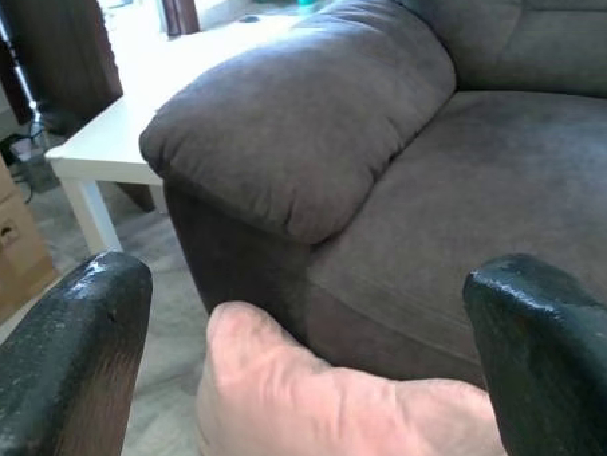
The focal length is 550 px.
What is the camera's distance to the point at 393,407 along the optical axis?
1.884 ft

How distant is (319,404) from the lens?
60.0 centimetres

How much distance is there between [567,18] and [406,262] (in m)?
0.512

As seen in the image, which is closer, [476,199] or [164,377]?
[476,199]

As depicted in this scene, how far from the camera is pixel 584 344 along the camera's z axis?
0.069 m

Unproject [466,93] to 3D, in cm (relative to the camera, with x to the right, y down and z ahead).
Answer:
(26.5, -21.9, 90.3)

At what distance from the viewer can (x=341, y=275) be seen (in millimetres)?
614

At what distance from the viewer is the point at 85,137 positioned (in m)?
1.075

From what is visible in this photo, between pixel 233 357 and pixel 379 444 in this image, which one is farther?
pixel 233 357

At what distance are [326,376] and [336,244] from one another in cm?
15.1

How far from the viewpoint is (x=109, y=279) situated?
3.27 inches

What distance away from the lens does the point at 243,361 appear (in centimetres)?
65.4

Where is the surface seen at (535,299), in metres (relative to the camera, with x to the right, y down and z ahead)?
(0.034, 0.011, 0.081)

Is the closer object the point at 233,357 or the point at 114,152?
the point at 233,357

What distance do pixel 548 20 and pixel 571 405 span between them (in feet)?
2.989

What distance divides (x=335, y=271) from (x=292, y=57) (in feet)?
0.958

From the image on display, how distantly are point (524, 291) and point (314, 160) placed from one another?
513 mm

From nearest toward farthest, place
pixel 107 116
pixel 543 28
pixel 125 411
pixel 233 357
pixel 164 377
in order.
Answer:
pixel 125 411 → pixel 233 357 → pixel 543 28 → pixel 164 377 → pixel 107 116

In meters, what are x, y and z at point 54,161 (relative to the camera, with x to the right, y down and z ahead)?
(-0.490, -0.130, 1.035)

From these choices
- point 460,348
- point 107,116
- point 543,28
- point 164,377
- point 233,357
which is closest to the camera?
point 460,348

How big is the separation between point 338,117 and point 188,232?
0.252 metres

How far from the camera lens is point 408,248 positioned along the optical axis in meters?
0.598

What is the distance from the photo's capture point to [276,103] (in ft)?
2.014
